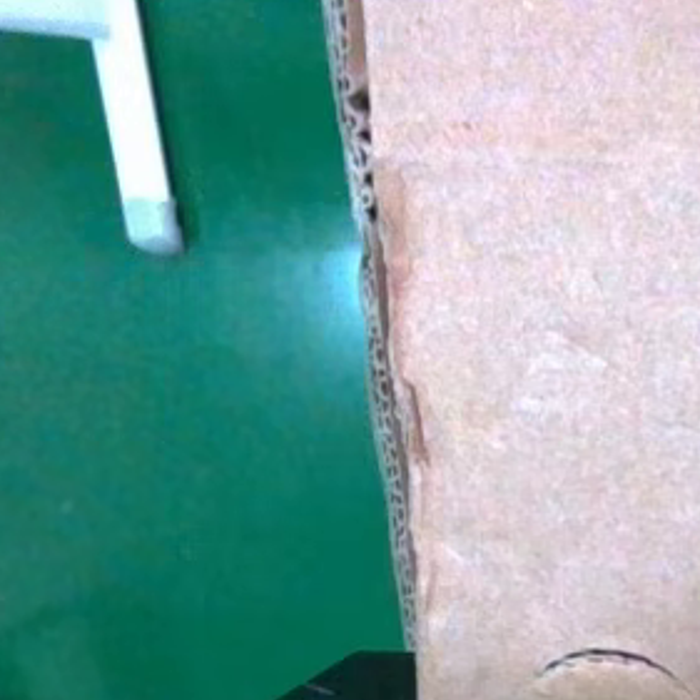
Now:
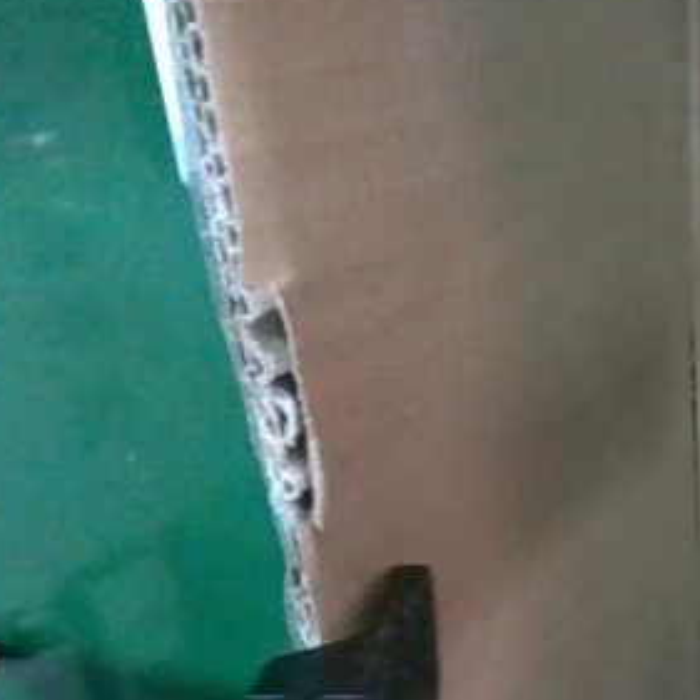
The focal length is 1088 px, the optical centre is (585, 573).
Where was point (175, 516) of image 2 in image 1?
[105, 563]
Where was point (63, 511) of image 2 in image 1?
out of view
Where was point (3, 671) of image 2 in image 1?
out of view
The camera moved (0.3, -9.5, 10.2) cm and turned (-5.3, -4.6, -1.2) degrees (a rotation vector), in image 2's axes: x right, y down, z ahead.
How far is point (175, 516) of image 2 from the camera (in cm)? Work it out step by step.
Same point in image 1: (105, 563)
Lens distortion: small
Without the rotation = (105, 563) rotated by (5.3, 4.6, 1.2) degrees = (205, 455)
Disparity in y = 455 - 516 = -61 px
Pixels from centre = 455 - 573 = -118 px
Depth = (focal length * move down - pixels from centre * move ahead) / disparity = (1088 * (-9.5) - (-118) * 10.2) / (-61) = (-10336 - (-1203.6)) / (-61) = -9132.4 / (-61) = 149.7 cm
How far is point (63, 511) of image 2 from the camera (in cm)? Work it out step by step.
Same point in image 1: out of view, so can't triangulate
Estimated depth: about 159.6 cm
